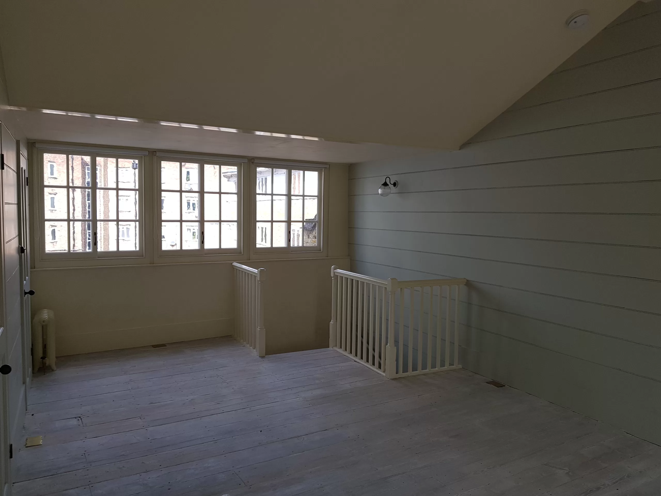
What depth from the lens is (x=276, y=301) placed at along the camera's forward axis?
5.95 m

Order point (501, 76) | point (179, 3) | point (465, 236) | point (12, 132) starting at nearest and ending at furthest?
1. point (179, 3)
2. point (12, 132)
3. point (501, 76)
4. point (465, 236)

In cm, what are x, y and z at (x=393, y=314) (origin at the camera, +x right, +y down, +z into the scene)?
(56, 59, 421)

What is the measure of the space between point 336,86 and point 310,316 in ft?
11.5

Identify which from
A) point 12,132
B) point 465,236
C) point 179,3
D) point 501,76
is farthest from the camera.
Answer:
point 465,236

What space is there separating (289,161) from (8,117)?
348 cm

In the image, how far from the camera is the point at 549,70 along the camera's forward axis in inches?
143

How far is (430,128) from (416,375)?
2218mm

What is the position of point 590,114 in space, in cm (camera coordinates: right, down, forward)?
(187, -96, 341)

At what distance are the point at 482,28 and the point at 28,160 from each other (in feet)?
13.9

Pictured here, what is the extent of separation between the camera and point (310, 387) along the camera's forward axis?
3998mm

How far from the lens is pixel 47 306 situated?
477cm

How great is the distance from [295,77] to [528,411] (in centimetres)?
296

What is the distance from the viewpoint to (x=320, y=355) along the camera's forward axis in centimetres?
486

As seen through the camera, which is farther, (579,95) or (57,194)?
(57,194)

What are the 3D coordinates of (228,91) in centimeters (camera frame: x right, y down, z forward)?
(-69, -105, 318)

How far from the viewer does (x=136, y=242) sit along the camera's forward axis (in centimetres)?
520

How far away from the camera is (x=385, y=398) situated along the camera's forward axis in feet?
12.4

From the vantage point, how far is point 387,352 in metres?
4.25

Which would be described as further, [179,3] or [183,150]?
[183,150]

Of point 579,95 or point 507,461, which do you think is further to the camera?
point 579,95

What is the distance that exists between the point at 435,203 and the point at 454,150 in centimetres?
59

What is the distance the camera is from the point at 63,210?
15.9 feet
